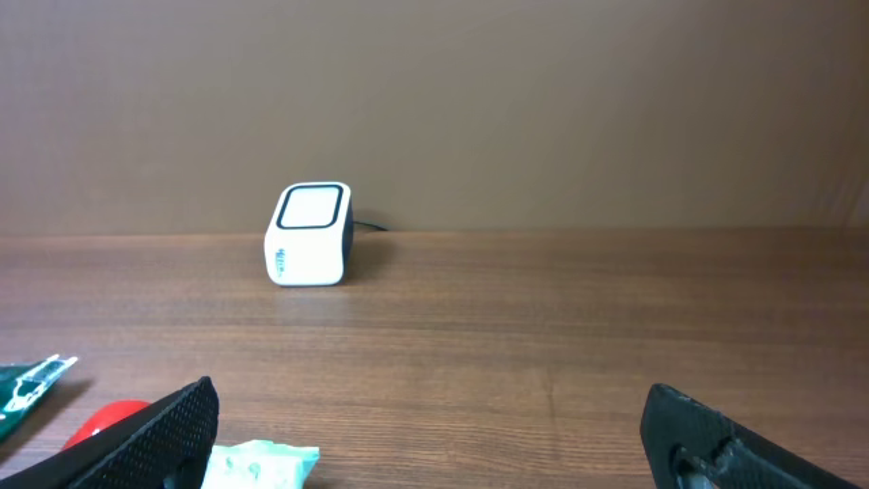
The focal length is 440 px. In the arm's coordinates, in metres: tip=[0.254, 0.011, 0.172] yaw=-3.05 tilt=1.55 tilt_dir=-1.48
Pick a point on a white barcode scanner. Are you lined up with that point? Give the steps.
White barcode scanner: pixel (308, 235)
Where the gripper would land if lowered straight down: below the image
Error right in the image ~ -0.142 m
Error up in the image ~ 0.378 m
Image right, in the arm's axes = (cos(yaw), sin(yaw)) = (cos(-3.05), sin(-3.05)) = (-0.996, -0.091)
Image up, in the arm's axes = (-sin(yaw), cos(yaw)) = (0.091, -0.996)
Move = error right * image right + error up * image up = -0.142 * (-0.996, -0.091) + 0.378 * (0.091, -0.996) = (0.176, -0.364) m
Goal = tip + move = (0.254, 0.011) + (0.176, -0.364) = (0.430, -0.353) m
Distance to move = sqrt(0.176**2 + (-0.364)**2) = 0.404 m
Lined up (within 0.02 m)? 0.404 >= 0.02, so no
